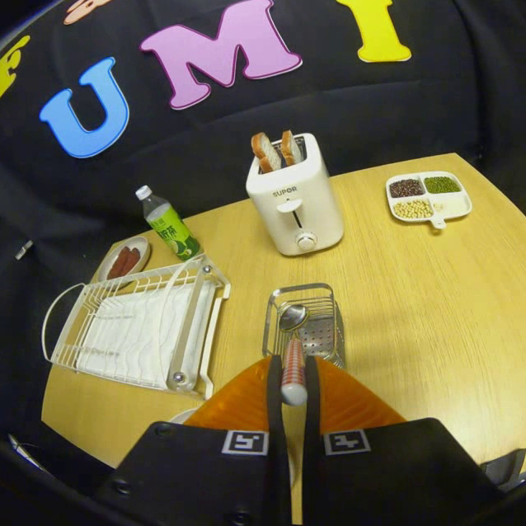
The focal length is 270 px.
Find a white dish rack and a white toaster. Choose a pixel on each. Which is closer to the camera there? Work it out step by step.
White dish rack: pixel (141, 322), depth: about 44.7 cm
White toaster: pixel (291, 192), depth: about 36.8 cm
Compare the depths: 36.8 < 44.7
Closer: white toaster
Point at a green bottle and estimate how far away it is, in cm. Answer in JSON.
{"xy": [159, 213], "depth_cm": 46.8}
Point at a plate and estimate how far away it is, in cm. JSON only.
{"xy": [137, 241], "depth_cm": 67.4}
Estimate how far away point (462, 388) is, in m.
0.215
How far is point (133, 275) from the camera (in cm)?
45.1
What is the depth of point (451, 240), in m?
0.373
